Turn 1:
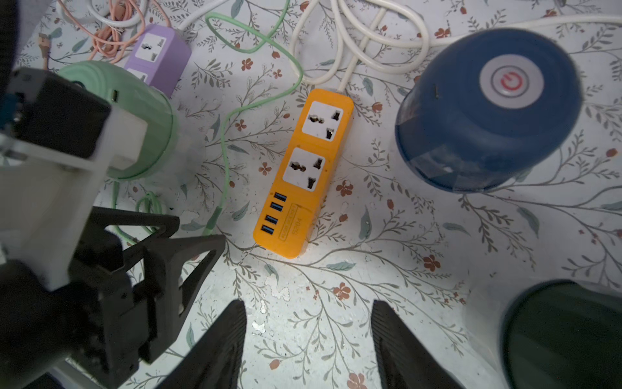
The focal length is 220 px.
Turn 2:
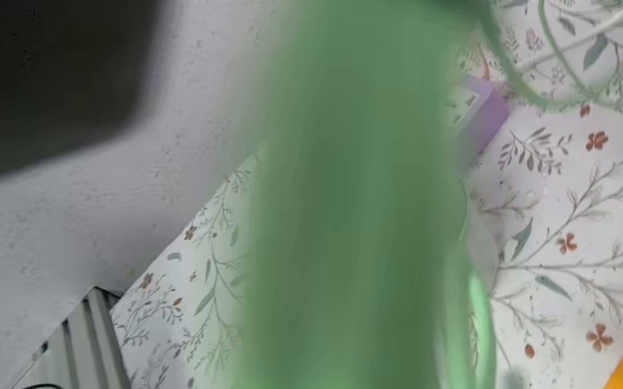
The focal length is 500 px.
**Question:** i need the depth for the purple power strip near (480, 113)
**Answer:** 37.7 cm

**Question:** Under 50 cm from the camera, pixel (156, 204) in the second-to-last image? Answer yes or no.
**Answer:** yes

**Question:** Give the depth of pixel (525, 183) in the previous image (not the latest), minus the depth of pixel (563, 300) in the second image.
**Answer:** -6.9 cm

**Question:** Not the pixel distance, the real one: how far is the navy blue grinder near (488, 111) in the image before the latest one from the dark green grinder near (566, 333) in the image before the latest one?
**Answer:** 11.6 cm

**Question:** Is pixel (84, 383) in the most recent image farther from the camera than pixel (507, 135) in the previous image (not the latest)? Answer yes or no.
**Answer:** yes

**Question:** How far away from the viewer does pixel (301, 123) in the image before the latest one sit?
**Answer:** 22.2 cm

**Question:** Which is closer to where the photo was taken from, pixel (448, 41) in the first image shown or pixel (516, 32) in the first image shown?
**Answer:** pixel (516, 32) in the first image shown

